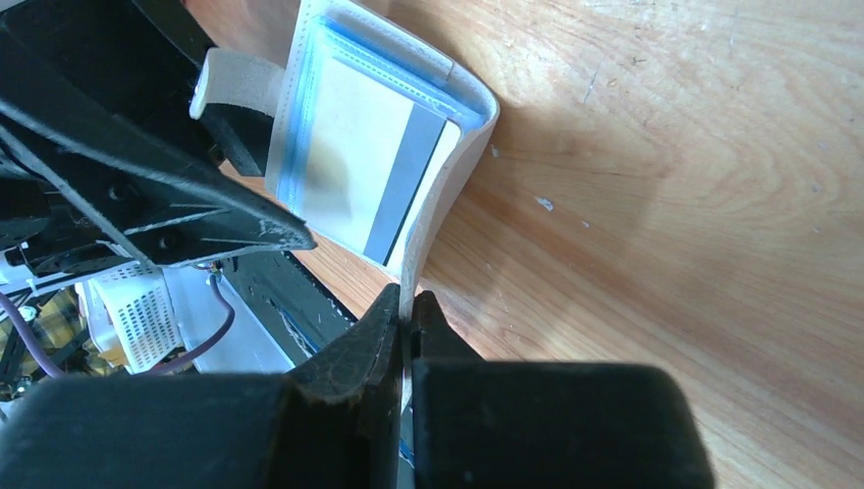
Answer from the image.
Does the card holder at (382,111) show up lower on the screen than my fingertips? No.
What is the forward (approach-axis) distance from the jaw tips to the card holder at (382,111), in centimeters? 5.0 cm.
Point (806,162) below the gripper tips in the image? No.
